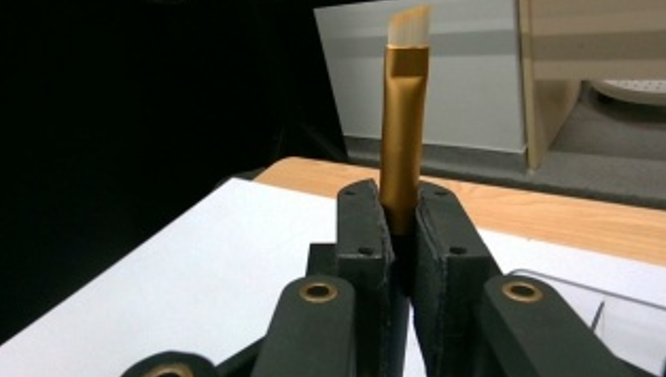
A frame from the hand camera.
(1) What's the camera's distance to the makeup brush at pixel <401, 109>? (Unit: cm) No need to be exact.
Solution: ~9 centimeters
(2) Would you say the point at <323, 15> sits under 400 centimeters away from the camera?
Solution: yes
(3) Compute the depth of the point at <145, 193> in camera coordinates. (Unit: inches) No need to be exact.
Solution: ~57 inches
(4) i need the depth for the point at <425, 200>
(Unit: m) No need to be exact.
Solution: ~0.10 meters
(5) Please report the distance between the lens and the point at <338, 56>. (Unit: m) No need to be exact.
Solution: ~1.72 meters
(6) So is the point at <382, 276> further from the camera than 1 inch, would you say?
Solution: yes
